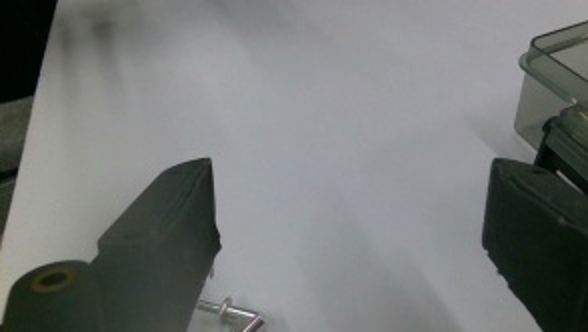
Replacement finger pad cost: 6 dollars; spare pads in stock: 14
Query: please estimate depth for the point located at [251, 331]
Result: 13.4 cm
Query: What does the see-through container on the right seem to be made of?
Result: Clear, slightly tinted plastic
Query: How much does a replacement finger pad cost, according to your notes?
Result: 6 dollars
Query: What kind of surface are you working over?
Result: It is a plain, pale, smooth surface that looks like a tabletop.
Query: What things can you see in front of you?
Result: I can see a clear container at the right, a small shiny metal piece at the bottom, and my two dark gripper fingers.
